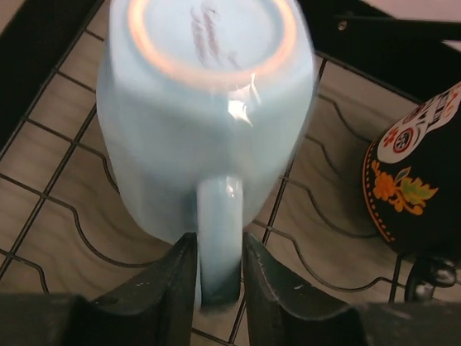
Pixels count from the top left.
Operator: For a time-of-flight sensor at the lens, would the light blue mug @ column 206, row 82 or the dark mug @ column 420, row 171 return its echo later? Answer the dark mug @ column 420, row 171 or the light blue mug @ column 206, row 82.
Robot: the dark mug
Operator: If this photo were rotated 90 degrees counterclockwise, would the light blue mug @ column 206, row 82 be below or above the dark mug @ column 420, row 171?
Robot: below
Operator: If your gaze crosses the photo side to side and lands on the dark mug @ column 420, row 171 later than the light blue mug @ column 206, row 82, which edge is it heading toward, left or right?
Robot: right
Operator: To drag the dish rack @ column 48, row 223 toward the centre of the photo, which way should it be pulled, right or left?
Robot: right
